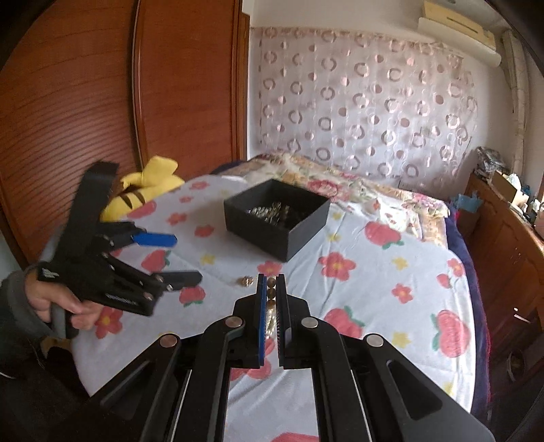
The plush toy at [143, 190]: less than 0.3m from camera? No.
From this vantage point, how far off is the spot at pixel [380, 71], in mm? Approx. 1297mm.
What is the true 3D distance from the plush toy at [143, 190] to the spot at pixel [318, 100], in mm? Approx. 1810mm.
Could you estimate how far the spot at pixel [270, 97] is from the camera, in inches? Approx. 75.9in.
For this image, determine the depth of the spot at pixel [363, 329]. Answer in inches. Approx. 8.1in.
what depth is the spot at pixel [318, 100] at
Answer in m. Approx. 1.747m.
